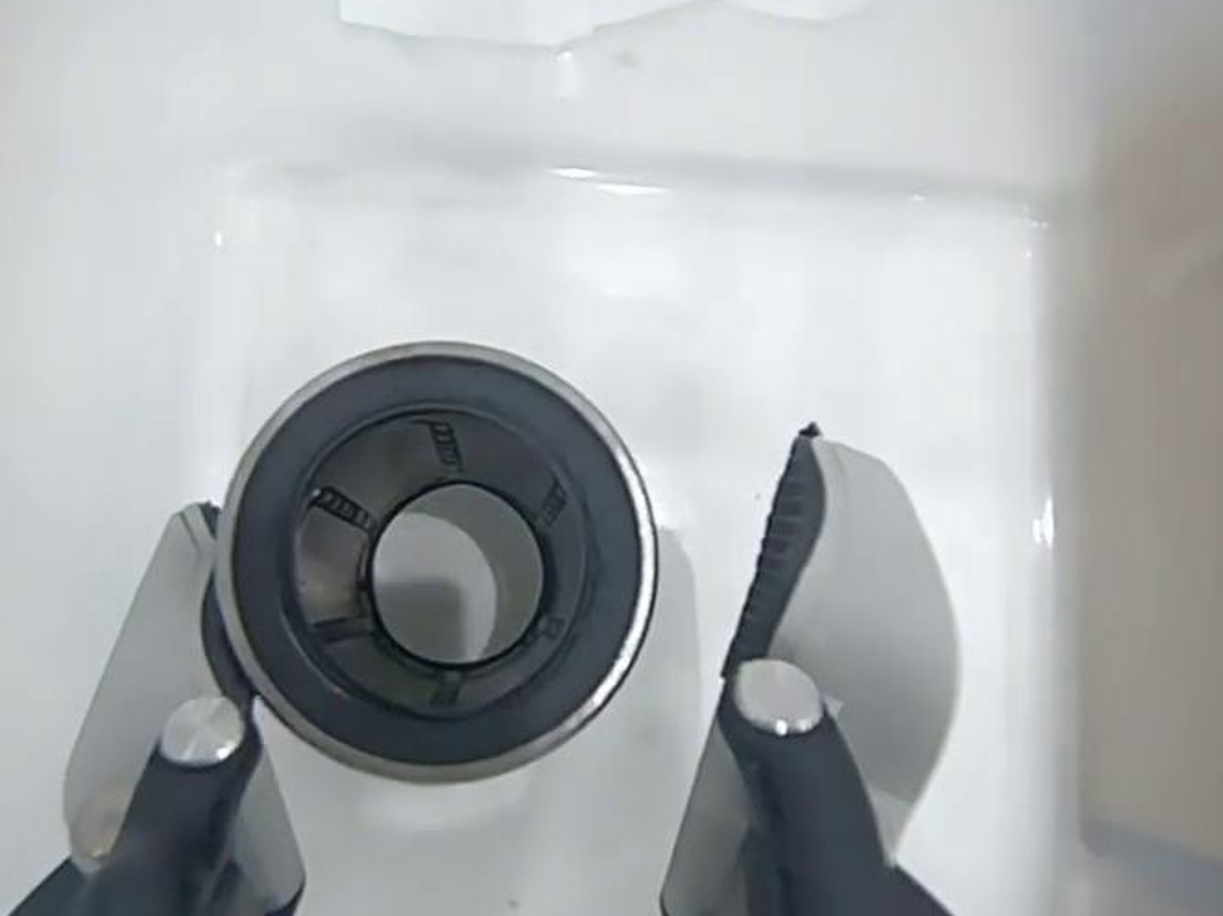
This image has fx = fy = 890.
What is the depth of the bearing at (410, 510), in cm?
10.2
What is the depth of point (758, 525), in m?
0.173
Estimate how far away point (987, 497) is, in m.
0.175
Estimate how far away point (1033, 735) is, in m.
0.169
